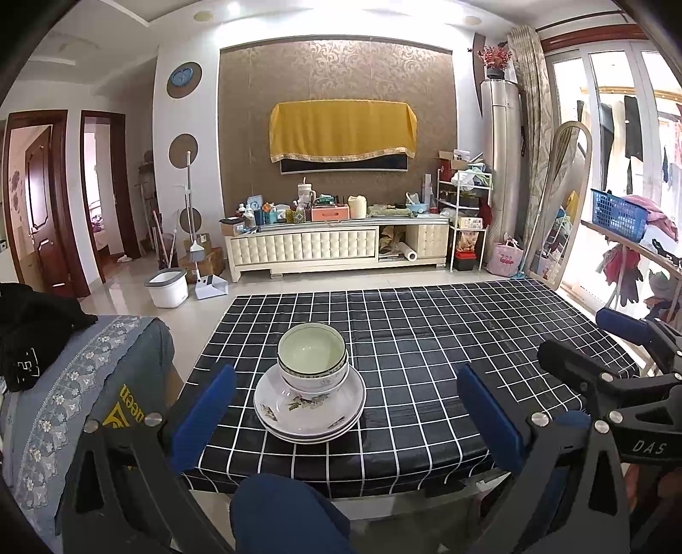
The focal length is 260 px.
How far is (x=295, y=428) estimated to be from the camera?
35.5 centimetres

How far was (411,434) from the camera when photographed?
360mm

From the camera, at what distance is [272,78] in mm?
1596

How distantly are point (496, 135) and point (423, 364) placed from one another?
211.6 centimetres

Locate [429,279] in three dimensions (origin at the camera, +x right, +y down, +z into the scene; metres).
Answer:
(0.636, -0.048, 1.910)

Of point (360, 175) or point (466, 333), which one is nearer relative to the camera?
point (466, 333)

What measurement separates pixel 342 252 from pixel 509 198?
1.49m

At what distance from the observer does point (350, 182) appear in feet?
6.68

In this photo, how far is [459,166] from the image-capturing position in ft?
5.99

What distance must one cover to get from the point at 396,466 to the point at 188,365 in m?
1.16

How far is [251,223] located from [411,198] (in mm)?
1303

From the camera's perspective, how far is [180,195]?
6.212 feet

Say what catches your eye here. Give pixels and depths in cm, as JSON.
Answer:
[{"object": "checked-cloth table", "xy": [448, 341], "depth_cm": 57.7}, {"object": "mop bucket", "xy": [167, 289], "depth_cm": 146.9}, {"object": "low upholstered TV cabinet", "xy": [336, 247], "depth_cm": 192.6}]

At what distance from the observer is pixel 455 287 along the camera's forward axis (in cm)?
82.9

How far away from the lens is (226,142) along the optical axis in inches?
70.86

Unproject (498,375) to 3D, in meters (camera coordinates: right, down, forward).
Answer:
(0.321, 0.188, 0.456)

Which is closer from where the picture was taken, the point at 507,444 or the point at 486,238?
the point at 507,444

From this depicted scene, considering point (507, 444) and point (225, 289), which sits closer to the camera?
point (507, 444)
